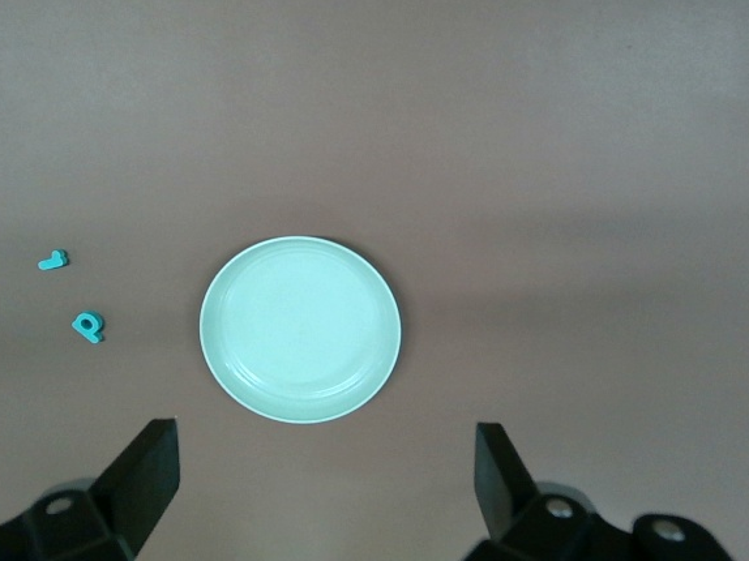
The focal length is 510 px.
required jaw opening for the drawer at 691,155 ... not visible
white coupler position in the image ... not in this picture
